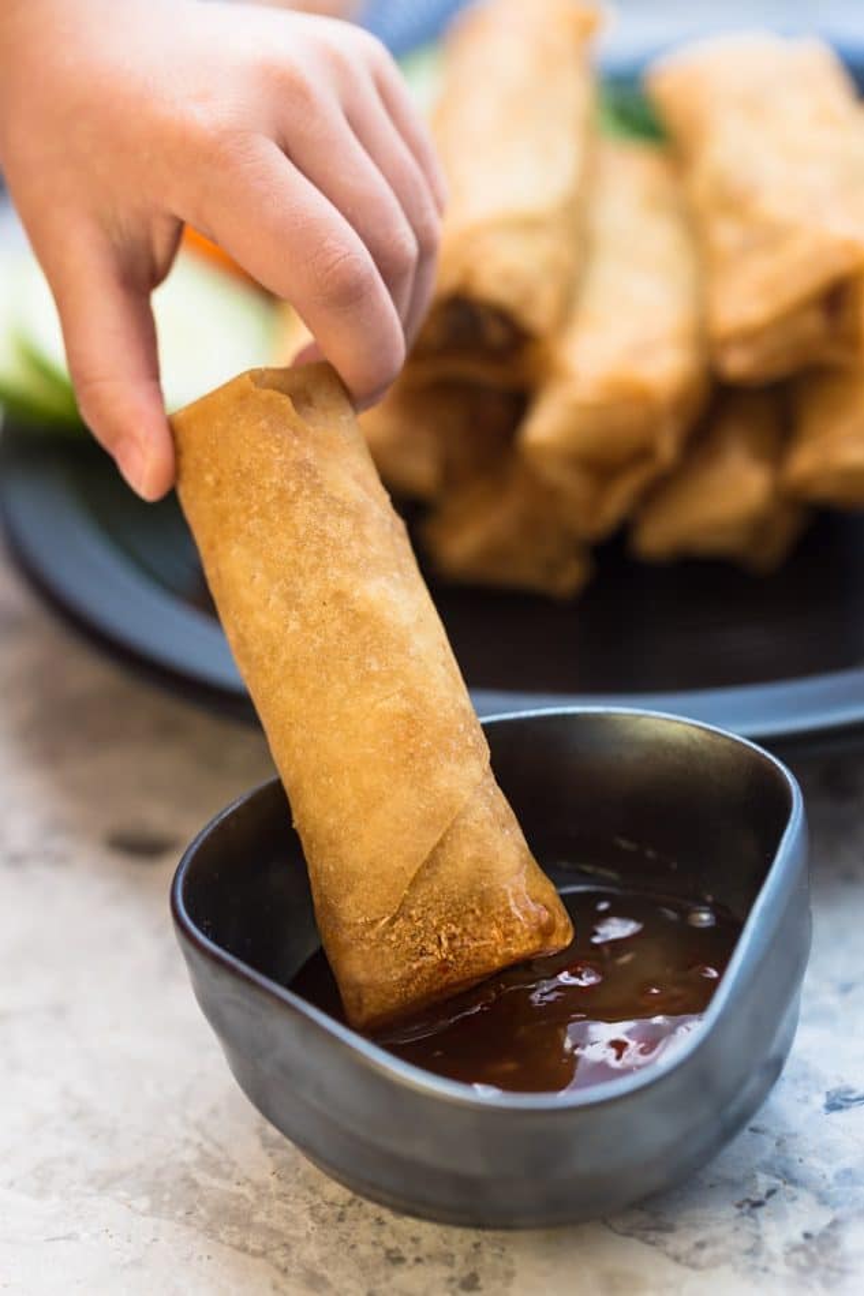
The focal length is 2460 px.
(1) Quick check: the golden brown spring roll at (358, 697) wider than 2 inches? Answer yes or no.
Solution: No
(2) From the image, estimate how long the golden brown spring roll at (358, 697) really is. Roughly is fine.
Solution: 4 inches
(3) In this picture, how far from the camera is the golden brown spring roll at (358, 697)? Roughly is fine.
Solution: 13 inches
